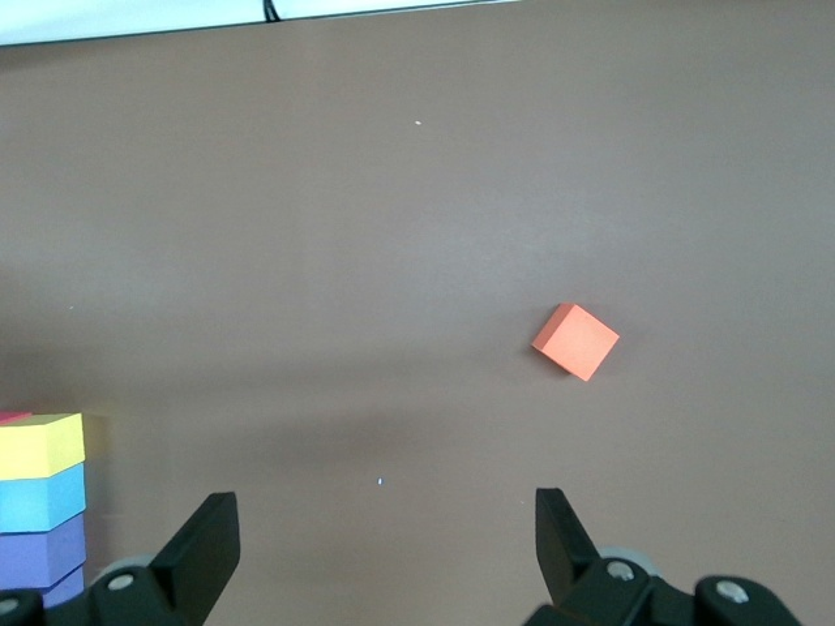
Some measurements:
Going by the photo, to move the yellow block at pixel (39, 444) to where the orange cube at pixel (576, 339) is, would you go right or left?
Right.
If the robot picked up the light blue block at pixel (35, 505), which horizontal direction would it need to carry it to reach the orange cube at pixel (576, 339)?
Right.
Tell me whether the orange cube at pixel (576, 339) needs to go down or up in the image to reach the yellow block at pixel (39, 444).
Down.
